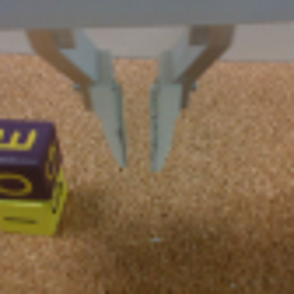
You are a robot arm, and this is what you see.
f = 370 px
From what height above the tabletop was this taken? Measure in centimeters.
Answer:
21.2cm
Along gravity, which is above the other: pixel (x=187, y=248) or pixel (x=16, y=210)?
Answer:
pixel (x=16, y=210)
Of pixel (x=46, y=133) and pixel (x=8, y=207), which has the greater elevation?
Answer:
pixel (x=46, y=133)
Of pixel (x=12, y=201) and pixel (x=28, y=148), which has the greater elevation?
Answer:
pixel (x=28, y=148)
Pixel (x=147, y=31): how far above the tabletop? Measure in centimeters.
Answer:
2.5cm
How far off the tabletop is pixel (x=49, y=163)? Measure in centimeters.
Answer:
5.5cm
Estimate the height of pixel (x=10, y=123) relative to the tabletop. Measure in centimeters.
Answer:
6.9cm
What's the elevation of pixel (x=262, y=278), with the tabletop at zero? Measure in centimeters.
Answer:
0.0cm
